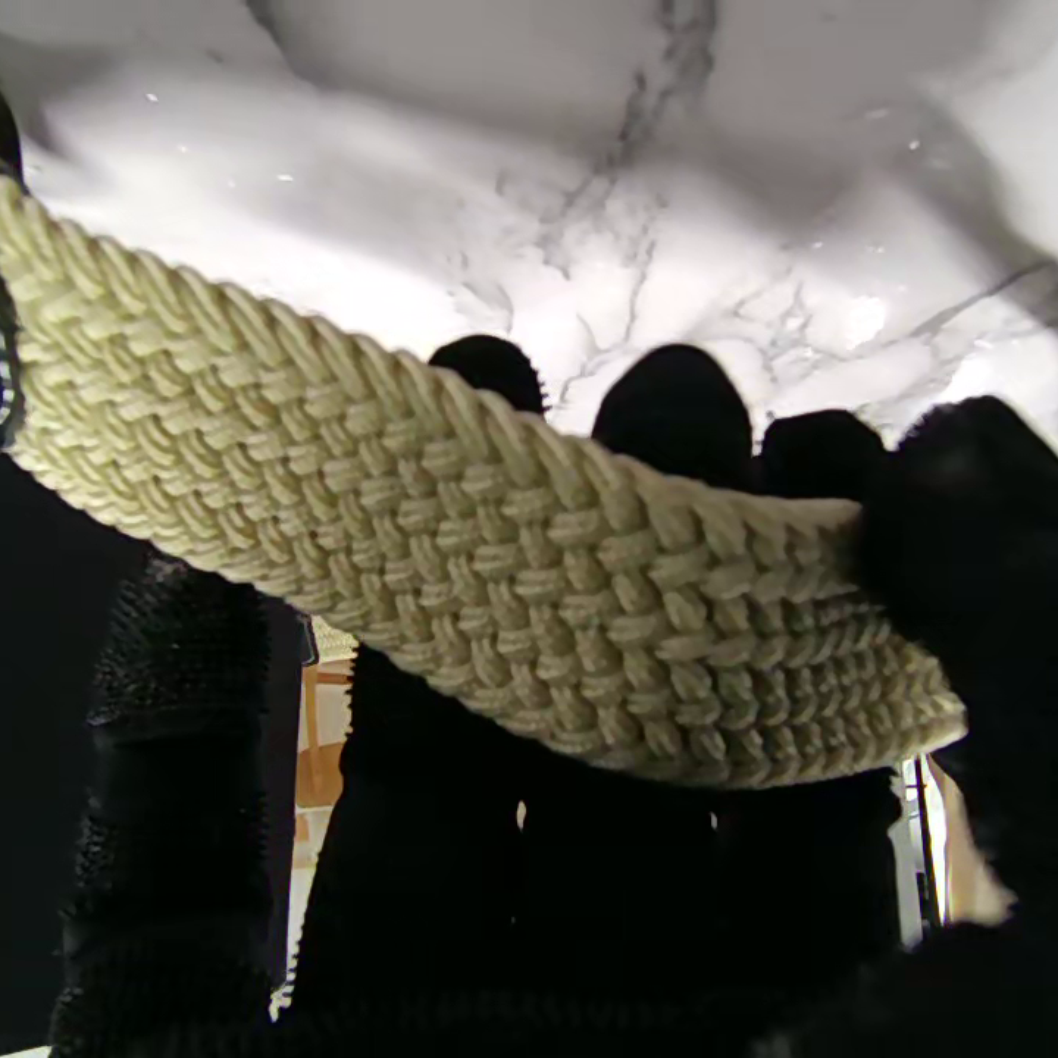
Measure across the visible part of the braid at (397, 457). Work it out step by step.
Actual size ≈ 3.1 cm
Edges: (329, 623), (435, 368)
Size in pixels = √((435 − 329)² + (623 − 368)²) = 276 px
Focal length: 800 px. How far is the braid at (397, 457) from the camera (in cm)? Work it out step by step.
Distance from the camera = focal length × actual size ÷ size in pixels = 800 × 3.1 ÷ 276 = 9.0 cm
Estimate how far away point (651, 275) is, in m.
0.16
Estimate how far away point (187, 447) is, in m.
0.09
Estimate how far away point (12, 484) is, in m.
0.16
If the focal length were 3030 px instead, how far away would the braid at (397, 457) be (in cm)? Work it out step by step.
Distance from the camera = focal length × actual size ÷ size in pixels = 3030 × 3.1 ÷ 276 = 34.0 cm
